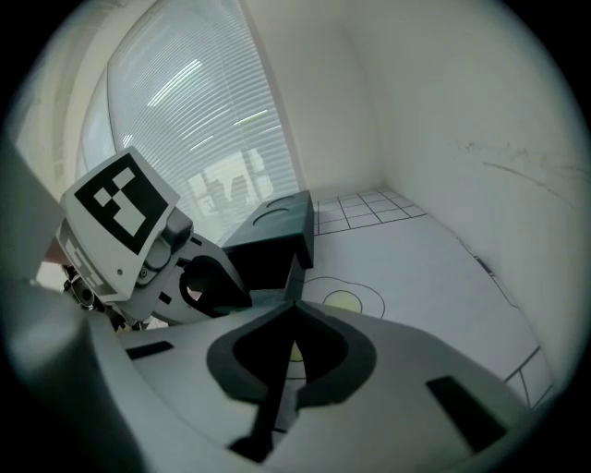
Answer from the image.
Operator: What is the Euclidean distance between the spot at (213, 205) and the spot at (378, 227)? Answer in cm. Tell me briefly.
Robot: Somewhere around 62.5 cm.
Operator: Identify whichever of the spot at (331, 165) and the spot at (319, 266) lies farther from the camera. Tell me briefly.
Robot: Looks like the spot at (331, 165).
Operator: Depth of the spot at (379, 210) from the viewer? Answer in cm. Tell me briefly.
Robot: Roughly 30.2 cm.
Operator: depth from camera for the spot at (213, 205)
Answer in cm. Answer in a sentence.
Robot: The spot at (213, 205) sits about 56.4 cm away.
Operator: Identify the one closer to the camera: the spot at (402, 160) or the spot at (303, 276). Answer in a sentence.
Robot: The nearer one is the spot at (303, 276).
Operator: Looking at this photo, what's the depth of the spot at (378, 227)? Answer in cm. Tell me briefly.
Robot: Looks like 24.9 cm.
Operator: Can you estimate how far the spot at (303, 276) is from the spot at (402, 160)? Answer in cm. Tell me briefly.
Robot: ~36.9 cm
Operator: How much is the distance from the spot at (331, 165) to the spot at (319, 266)? Answer in cm. Tell me briefly.
Robot: Close to 34.4 cm.
